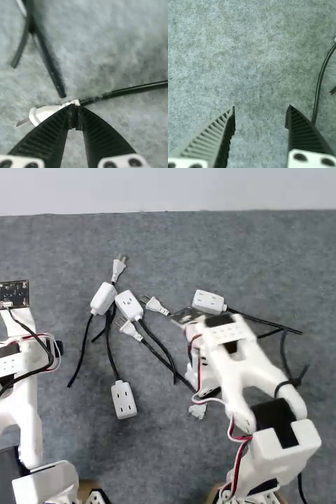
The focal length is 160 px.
[request] Can you tell how far the white two-prong plug at <44, 112> is from the camera? [cm]
[reply] ~12.9cm
[request] From this vantage point, how far off is the point at <105, 143>? [cm]
[reply] ~8.9cm
[request] Checking: how far is the point at <95, 40> from my camera right now? [cm]
[reply] ~9.6cm
[request] At what distance from the camera does the point at <64, 113> appear? [cm]
[reply] ~11.4cm
